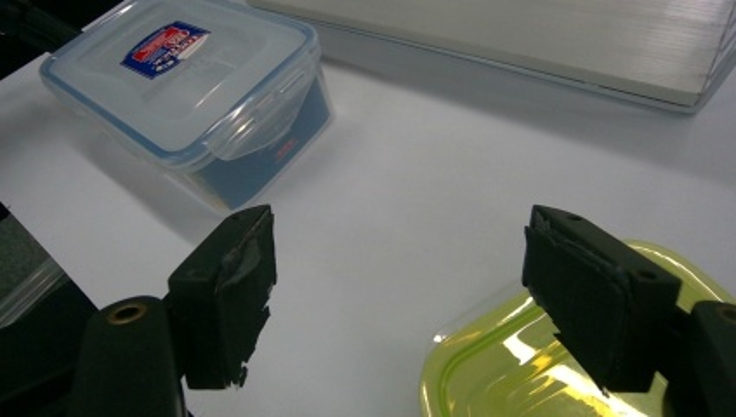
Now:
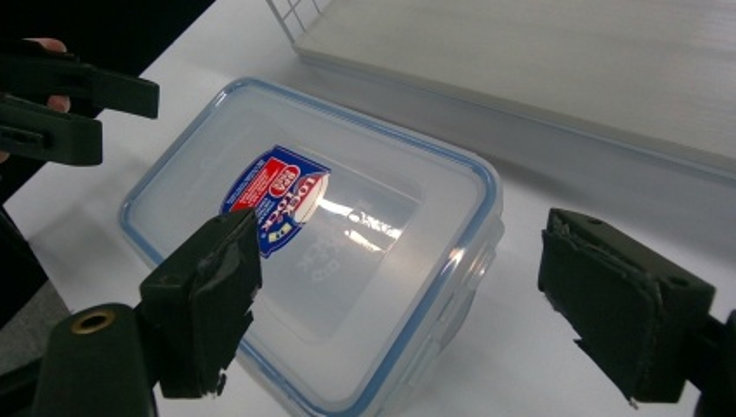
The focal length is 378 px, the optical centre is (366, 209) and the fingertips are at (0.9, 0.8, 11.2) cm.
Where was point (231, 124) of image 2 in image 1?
[145, 12]
